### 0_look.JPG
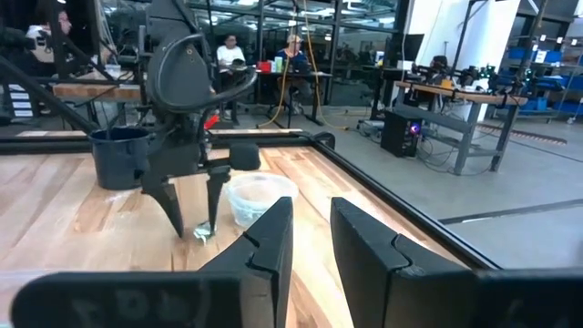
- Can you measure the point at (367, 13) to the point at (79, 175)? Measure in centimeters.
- ~479 cm
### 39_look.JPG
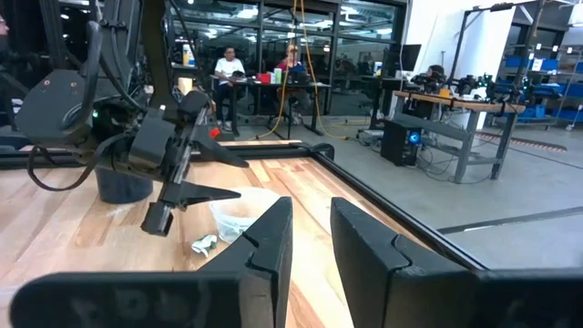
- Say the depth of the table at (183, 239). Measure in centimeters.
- ~42 cm
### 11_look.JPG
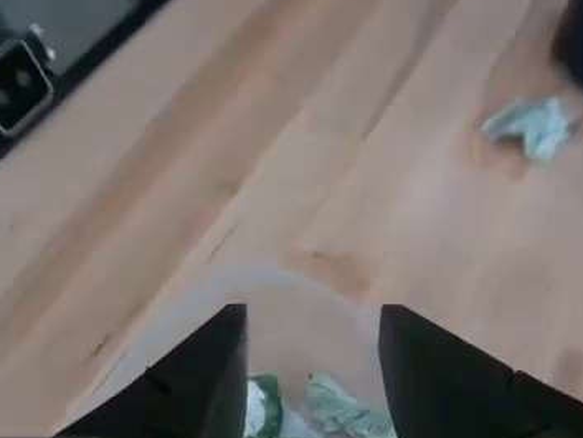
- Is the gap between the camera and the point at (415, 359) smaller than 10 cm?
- yes
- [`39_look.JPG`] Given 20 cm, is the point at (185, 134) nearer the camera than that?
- no
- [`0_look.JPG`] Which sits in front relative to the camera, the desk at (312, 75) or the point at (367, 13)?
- the desk at (312, 75)
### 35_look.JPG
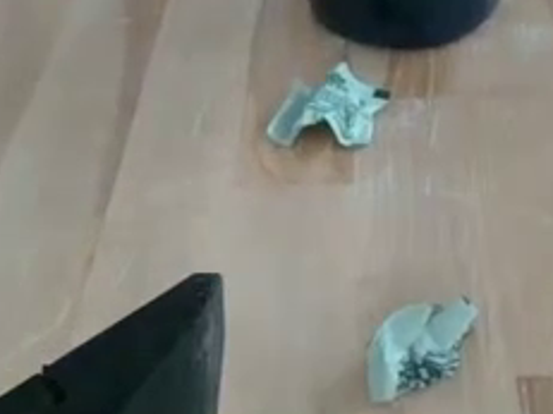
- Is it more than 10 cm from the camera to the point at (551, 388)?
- yes
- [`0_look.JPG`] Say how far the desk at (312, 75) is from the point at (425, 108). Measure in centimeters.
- ~136 cm
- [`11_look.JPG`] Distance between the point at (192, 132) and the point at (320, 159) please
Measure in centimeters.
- ~8 cm
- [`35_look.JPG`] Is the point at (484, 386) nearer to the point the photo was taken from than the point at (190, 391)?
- no
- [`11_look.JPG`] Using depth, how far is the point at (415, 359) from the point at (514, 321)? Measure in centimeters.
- ~19 cm
